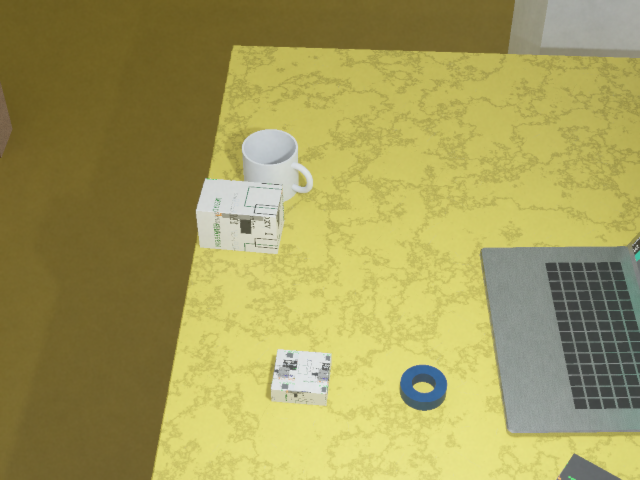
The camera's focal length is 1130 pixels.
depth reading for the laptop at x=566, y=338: 1.6m
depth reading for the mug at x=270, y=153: 1.8m
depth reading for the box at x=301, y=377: 1.5m
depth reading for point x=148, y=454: 2.5m
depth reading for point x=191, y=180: 3.1m
